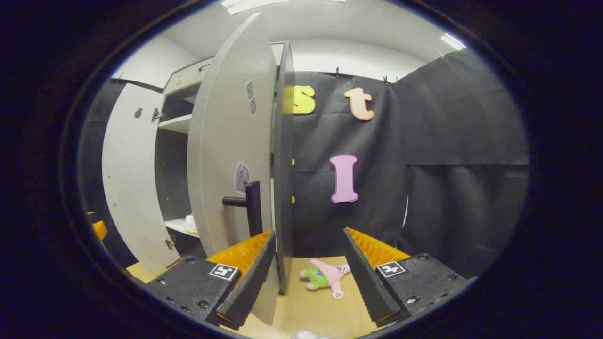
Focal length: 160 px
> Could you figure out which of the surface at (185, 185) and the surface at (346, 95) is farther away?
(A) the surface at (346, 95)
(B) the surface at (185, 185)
(A) the surface at (346, 95)
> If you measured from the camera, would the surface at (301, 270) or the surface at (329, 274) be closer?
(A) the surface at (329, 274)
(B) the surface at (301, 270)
(A) the surface at (329, 274)
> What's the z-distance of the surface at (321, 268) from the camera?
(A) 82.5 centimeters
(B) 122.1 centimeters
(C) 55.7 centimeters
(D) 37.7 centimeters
(C) 55.7 centimeters
